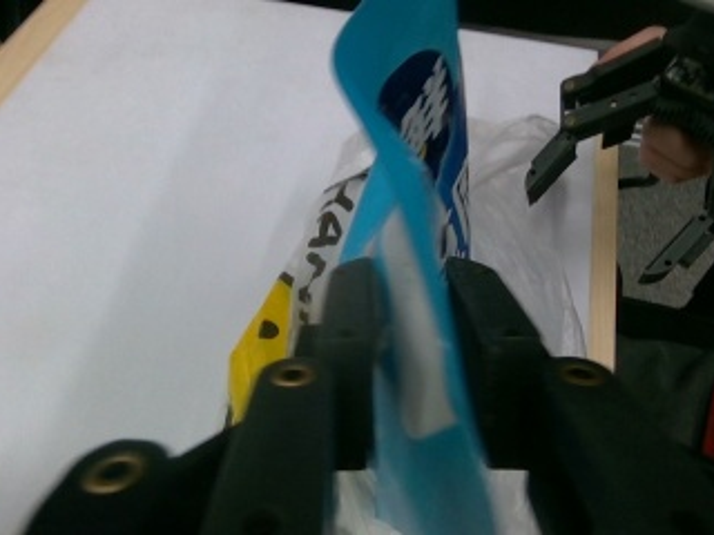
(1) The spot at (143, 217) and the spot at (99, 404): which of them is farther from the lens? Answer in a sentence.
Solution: Between the spot at (143, 217) and the spot at (99, 404), the one lying at greater depth is the spot at (143, 217).
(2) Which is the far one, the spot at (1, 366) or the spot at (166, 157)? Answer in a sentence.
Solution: When the spot at (1, 366) and the spot at (166, 157) are compared by camera distance, the farther is the spot at (166, 157).
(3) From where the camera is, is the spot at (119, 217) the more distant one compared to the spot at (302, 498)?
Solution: yep
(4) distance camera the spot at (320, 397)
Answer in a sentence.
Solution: The distance from the camera to the spot at (320, 397) is 6.6 centimeters.
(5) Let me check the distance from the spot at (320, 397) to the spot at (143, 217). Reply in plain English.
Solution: Straight-line distance, the spot at (320, 397) to the spot at (143, 217): 34.1 centimeters.
